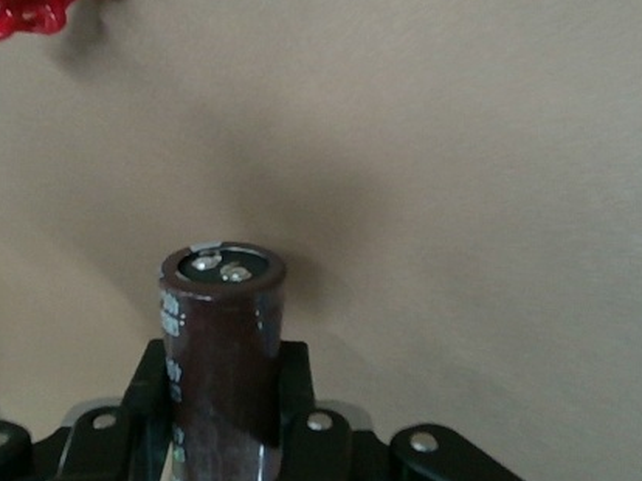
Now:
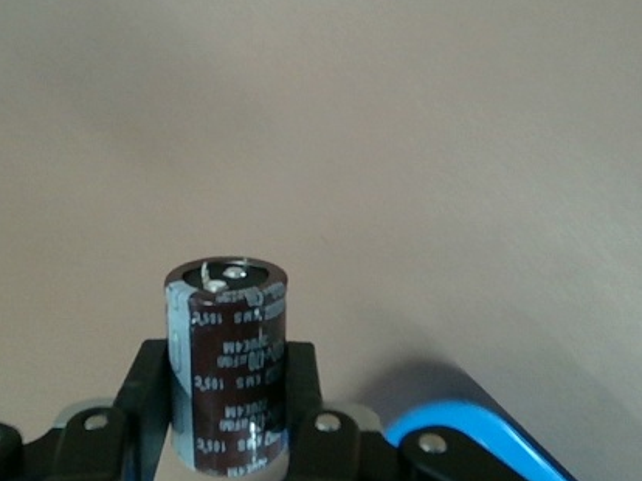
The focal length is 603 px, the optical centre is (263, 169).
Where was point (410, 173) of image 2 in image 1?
out of view
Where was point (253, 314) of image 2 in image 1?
moved
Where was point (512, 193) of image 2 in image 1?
out of view
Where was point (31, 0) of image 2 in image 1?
out of view
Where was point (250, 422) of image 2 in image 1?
moved
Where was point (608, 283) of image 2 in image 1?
out of view
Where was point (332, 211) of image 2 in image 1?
out of view
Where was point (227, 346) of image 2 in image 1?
moved
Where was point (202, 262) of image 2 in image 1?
moved
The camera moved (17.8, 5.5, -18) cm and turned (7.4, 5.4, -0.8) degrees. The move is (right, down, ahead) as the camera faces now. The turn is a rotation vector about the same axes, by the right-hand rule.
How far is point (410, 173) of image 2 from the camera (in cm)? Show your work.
Match in image 1: out of view, so can't triangulate
Estimated depth ≈ 30.8 cm
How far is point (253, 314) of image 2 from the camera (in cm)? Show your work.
Match in image 1: it moved, so can't triangulate
Estimated depth ≈ 14.2 cm
